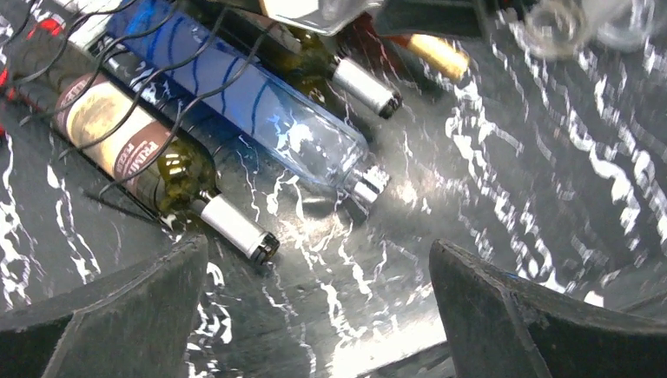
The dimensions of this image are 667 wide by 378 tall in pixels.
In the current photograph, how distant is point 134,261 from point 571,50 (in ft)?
1.814

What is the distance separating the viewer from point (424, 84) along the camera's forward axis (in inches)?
17.29

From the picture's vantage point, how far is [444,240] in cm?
39.1

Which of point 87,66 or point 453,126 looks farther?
point 453,126

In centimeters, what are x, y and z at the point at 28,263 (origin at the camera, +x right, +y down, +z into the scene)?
(-29.5, 7.2, 34.8)

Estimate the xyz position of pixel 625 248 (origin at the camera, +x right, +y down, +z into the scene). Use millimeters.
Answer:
(314, 65, 406)

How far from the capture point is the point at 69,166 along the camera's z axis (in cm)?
37.7

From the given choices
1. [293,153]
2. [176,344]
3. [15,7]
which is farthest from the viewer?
[15,7]

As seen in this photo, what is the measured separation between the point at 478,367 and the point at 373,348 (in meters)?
0.274

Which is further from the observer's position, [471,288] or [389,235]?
[389,235]

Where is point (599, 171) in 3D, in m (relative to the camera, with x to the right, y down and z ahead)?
(0.300, -0.019, 0.428)

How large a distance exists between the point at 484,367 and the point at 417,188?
0.312 meters

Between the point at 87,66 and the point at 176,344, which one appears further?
the point at 87,66

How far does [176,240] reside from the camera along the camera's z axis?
1.204ft

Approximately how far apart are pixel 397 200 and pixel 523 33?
0.271 m

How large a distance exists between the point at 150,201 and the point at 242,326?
144mm

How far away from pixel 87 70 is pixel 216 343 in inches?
10.75

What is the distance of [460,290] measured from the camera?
0.382 ft

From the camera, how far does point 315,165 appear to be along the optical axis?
1.039ft

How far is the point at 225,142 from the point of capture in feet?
1.307

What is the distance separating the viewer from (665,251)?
40.9 centimetres

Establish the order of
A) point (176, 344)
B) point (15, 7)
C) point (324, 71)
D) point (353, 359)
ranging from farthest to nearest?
point (15, 7) → point (324, 71) → point (353, 359) → point (176, 344)

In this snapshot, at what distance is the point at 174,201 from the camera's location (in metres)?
0.318
